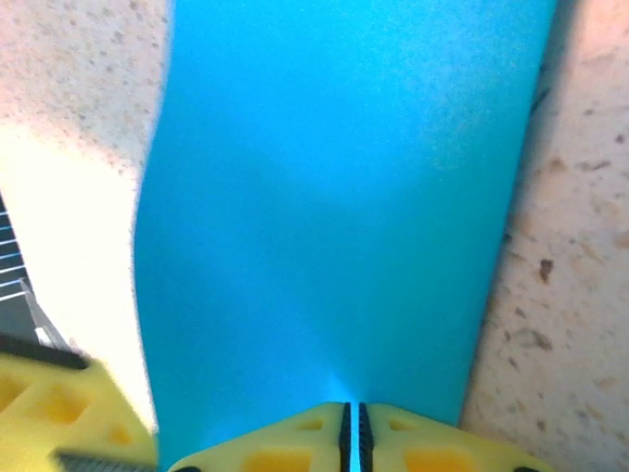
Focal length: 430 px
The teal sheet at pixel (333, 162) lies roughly 0.056 m from the fingertips.
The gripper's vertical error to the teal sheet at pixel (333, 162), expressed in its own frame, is 0.054 m up.
